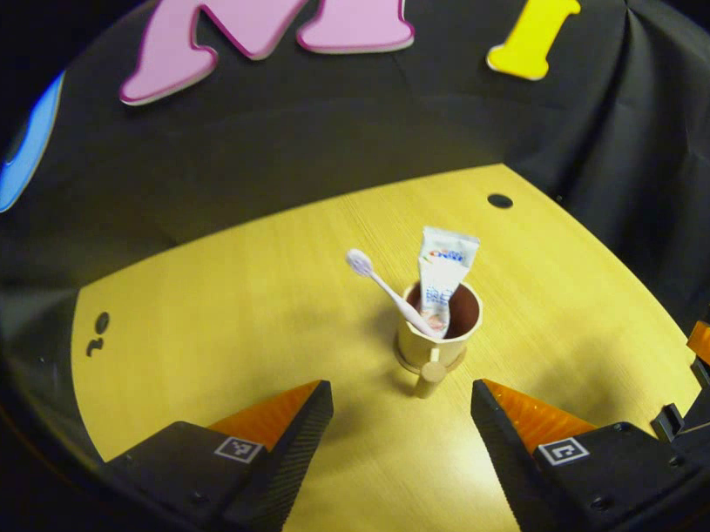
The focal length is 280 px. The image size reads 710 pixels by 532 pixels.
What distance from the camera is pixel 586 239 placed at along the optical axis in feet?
1.355

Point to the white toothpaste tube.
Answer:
[443, 272]

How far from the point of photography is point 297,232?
468 mm

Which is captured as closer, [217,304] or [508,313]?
[508,313]

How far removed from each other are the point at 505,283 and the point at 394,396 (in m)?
0.243

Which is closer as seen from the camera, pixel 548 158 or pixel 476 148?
pixel 476 148

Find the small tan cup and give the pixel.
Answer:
(439, 327)

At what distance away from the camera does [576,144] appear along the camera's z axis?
0.510 meters

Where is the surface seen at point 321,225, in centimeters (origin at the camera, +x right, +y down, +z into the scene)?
(-6.0, -7.7, 47.4)

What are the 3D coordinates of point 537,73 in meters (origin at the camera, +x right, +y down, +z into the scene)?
(0.302, -0.400, 0.301)

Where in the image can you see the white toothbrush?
(388, 288)

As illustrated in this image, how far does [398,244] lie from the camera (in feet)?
1.422

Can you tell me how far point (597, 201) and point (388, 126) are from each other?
0.669 metres

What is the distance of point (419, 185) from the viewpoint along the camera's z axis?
542 mm

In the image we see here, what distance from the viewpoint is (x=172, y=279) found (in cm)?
42.0

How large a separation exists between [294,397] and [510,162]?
707 mm

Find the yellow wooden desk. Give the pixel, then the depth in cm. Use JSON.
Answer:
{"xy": [240, 319], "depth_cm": 36.2}

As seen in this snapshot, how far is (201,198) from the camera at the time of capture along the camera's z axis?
38.3cm

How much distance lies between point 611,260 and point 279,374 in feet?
1.992

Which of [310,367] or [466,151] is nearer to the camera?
[310,367]

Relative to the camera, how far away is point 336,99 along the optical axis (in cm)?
31.1
